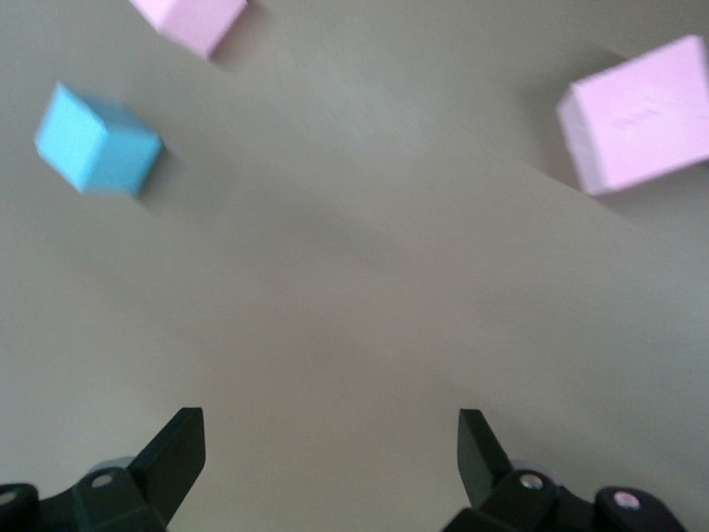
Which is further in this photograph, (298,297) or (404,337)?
(298,297)

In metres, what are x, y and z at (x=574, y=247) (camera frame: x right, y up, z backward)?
(0.155, 0.016, -0.306)

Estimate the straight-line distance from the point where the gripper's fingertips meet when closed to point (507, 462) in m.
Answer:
0.071

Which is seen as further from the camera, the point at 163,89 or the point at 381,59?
the point at 163,89

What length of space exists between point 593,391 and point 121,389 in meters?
0.449

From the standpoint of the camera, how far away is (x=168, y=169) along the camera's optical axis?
1.309ft

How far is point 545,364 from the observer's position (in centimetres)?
32.2

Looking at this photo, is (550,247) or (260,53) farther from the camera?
(260,53)

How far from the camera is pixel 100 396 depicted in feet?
1.518

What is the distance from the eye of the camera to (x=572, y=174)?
300 mm

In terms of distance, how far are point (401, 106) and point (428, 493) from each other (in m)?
0.319

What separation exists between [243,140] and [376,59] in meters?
0.131

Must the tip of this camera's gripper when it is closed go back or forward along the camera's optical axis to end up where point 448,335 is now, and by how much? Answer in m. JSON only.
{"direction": "forward", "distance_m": 0.177}

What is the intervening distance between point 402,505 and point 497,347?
0.167 metres

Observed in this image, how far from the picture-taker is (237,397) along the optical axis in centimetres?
40.9

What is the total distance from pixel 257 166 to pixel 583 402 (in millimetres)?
322

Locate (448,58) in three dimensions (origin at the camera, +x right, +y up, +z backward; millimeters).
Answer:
(66, 156, -314)

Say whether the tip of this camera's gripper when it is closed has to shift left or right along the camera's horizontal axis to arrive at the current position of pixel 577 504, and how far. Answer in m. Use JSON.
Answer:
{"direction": "right", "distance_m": 0.063}

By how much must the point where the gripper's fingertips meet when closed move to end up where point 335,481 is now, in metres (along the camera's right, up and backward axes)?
(-0.011, -0.130, -0.226)

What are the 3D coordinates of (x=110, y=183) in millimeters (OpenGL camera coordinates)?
(-221, 78, -379)

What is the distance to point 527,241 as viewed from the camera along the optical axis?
314 mm

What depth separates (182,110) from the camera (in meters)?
0.387

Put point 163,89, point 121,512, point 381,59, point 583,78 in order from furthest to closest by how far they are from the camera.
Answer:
1. point 163,89
2. point 381,59
3. point 583,78
4. point 121,512

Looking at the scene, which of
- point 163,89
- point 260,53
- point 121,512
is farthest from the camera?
point 163,89

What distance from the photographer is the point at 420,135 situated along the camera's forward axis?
32.7 centimetres

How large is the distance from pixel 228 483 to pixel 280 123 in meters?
0.349

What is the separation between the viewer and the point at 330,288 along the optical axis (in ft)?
1.200
